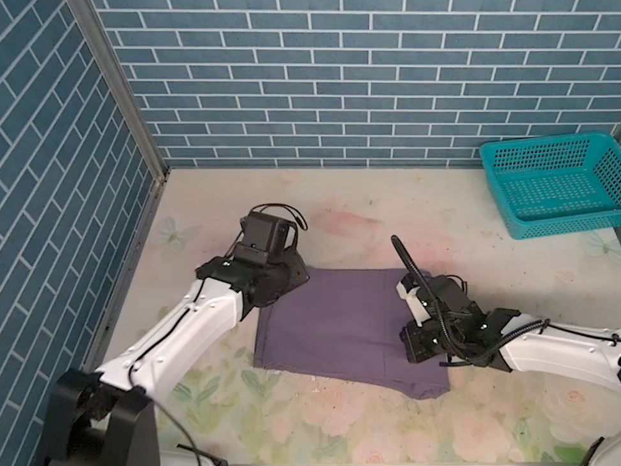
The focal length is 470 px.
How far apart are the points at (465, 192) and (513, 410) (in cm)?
53.1
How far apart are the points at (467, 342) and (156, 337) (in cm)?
41.0
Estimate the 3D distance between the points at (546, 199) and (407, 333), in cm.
59.6
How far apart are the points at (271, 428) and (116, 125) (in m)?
0.749
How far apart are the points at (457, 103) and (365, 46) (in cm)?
26.4
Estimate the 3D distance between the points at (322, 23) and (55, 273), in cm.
69.3
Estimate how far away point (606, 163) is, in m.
1.176
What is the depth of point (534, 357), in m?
0.594
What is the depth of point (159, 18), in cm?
95.2
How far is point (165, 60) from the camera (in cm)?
102.2
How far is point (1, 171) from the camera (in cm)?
72.2
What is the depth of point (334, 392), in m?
0.867
